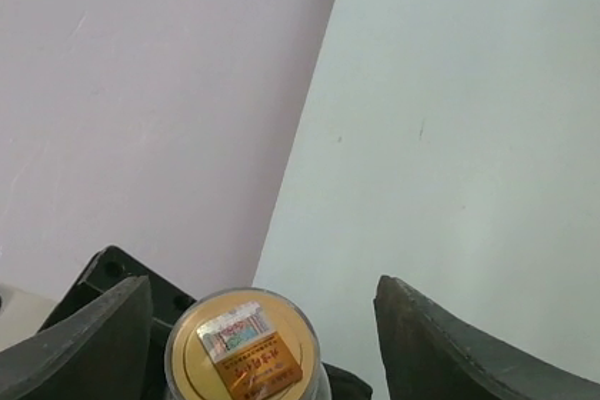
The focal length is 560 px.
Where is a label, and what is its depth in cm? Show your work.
Pixel: (255, 363)
Endpoints: (227, 312), (273, 395)
Apparent size = √((273 − 227)² + (395 − 312)²) = 95 px
Real size ≈ 2.5 cm
Depth = focal length × real size ÷ apparent size = 560 × 2.5 ÷ 95 = 14.7 cm
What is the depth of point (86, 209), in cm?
71.2
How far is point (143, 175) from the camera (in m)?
0.759
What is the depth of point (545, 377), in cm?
8.2
